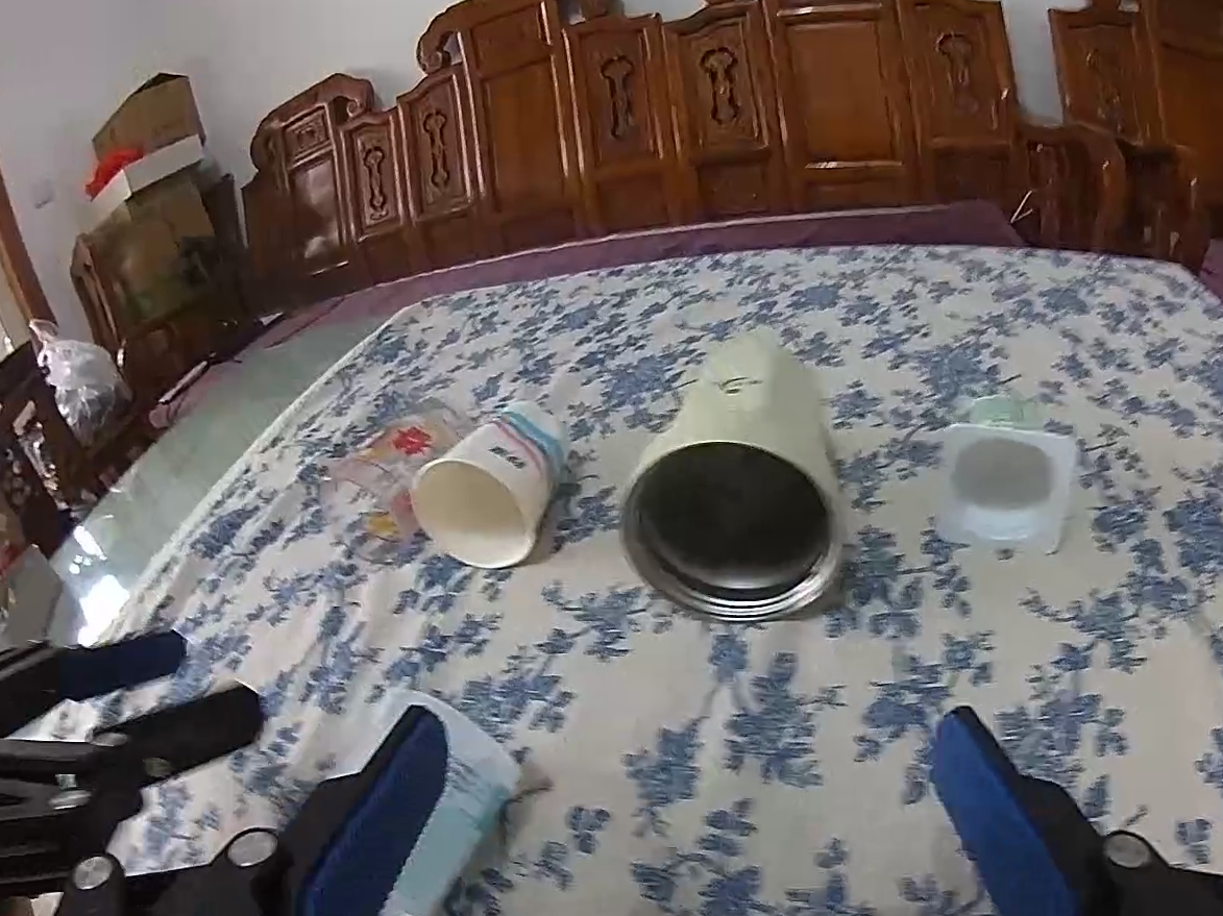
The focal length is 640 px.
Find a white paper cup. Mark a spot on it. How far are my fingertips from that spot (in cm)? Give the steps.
Where the fingertips would meet: at (695, 719), depth ≈ 12.9 cm
White paper cup: at (482, 500), depth ≈ 32.5 cm
Forward = object depth - fingertip depth = 32.5 - 12.9 = 19.6 cm
Right of the fingertips ≈ -11.0 cm
Down from the fingertips ≈ -5.8 cm
Straight-line distance = sqrt(forward^2 + right^2 + down^2) = sqrt(19.6^2 + (-11.0)^2 + (-5.8)^2) = 23.2 cm
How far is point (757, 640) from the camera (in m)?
0.273
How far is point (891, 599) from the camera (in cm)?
27.6
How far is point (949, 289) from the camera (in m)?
0.515
